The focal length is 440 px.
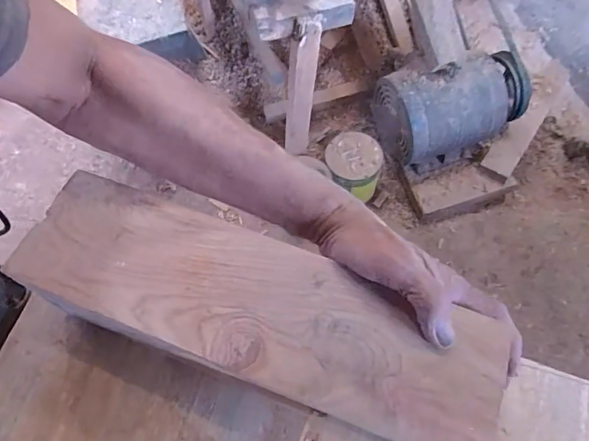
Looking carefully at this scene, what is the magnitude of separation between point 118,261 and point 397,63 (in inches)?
47.48

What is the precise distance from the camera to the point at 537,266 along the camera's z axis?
4.117 feet

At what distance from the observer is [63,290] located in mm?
321

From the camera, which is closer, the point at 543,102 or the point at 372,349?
the point at 372,349

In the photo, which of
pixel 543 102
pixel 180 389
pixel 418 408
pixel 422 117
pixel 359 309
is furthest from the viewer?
pixel 543 102

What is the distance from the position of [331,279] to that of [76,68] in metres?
0.23

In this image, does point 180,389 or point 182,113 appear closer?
point 182,113

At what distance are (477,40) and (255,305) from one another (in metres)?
1.42

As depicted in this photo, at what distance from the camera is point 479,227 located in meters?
1.34

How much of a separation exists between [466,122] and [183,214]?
3.300 feet

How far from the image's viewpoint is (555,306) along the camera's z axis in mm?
1201

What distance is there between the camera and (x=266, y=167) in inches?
13.04

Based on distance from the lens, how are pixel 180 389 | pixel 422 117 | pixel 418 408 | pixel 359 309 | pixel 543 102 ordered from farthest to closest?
pixel 543 102
pixel 422 117
pixel 180 389
pixel 359 309
pixel 418 408

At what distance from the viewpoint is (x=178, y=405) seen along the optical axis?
1.252ft

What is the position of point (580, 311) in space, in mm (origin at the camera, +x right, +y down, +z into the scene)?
(775, 245, 1195)

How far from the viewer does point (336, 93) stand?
1.40 m

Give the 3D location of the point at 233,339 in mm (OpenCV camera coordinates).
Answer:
(-42, 82, 304)

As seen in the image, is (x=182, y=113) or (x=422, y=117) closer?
(x=182, y=113)

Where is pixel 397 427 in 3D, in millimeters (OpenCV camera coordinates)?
(64, 129, 275)

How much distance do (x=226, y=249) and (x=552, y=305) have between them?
45.85 inches

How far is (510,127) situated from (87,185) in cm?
125.0

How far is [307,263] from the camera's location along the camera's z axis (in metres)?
0.33

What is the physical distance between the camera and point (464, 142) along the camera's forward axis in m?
1.21
